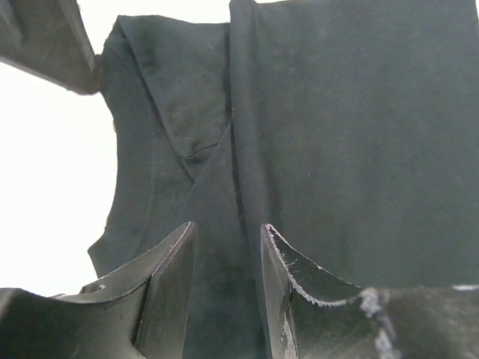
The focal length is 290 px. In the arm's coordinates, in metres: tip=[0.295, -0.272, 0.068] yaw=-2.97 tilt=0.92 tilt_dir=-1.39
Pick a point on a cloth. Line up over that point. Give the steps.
Cloth: at (316, 119)
Where the gripper would land: (232, 222)
Error right in the image ≈ 0.062 m
Error up in the image ≈ 0.076 m
Image right, in the arm's axes = (cos(yaw), sin(yaw)) = (cos(-2.97), sin(-2.97)) = (-0.985, -0.171)
Image up, in the arm's axes = (-sin(yaw), cos(yaw)) = (0.171, -0.985)
Move = error right * image right + error up * image up = 0.062 * (-0.985, -0.171) + 0.076 * (0.171, -0.985) = (-0.048, -0.085) m
Goal = tip + move = (0.295, -0.272) + (-0.048, -0.085) = (0.247, -0.357) m
Distance to move = sqrt((-0.048)^2 + (-0.085)^2) = 0.098 m
Lined up before moving (within 0.02 m)? 0.098 >= 0.02, so no
